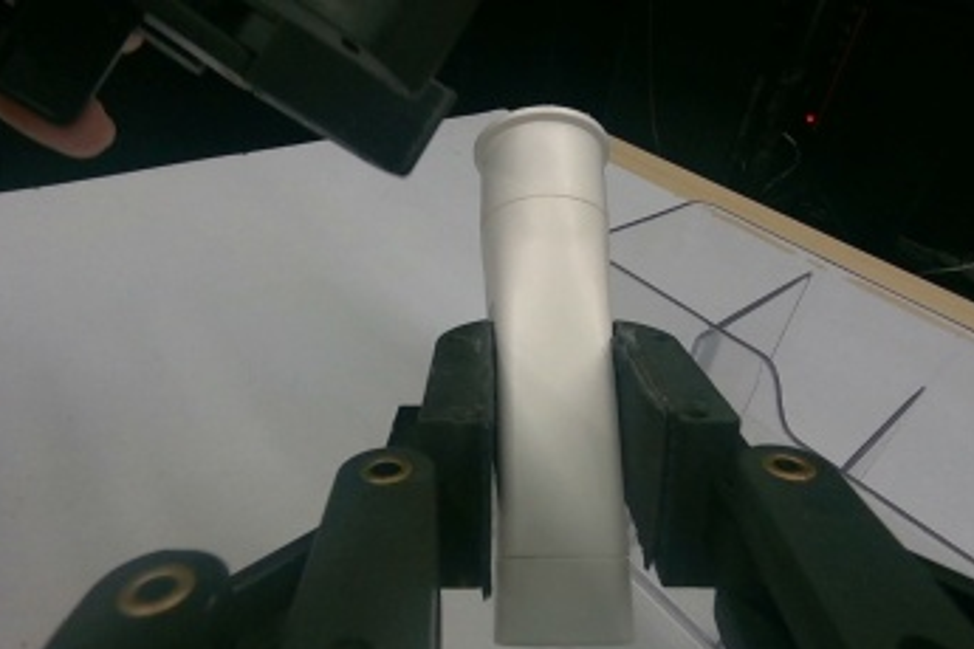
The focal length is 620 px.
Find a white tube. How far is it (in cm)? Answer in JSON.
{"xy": [563, 599], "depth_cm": 7.3}
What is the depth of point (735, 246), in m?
0.405
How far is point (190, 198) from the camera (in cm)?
37.8
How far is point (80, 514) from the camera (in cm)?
20.4
